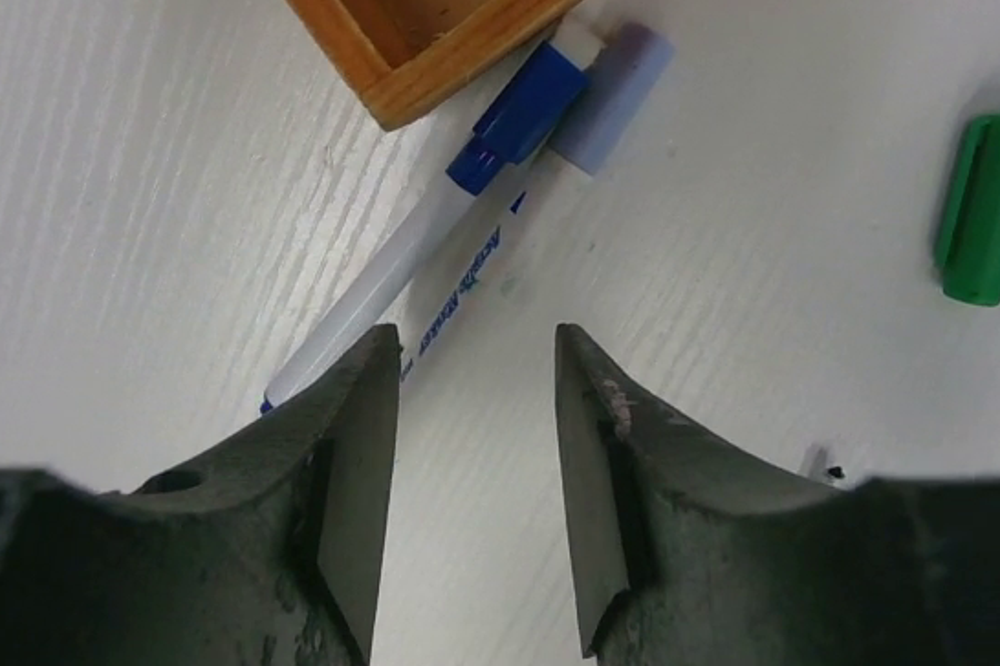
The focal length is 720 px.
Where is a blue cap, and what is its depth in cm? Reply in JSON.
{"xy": [530, 107], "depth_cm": 14.0}
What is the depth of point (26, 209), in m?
0.161
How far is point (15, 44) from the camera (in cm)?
15.4
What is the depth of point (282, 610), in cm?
6.3
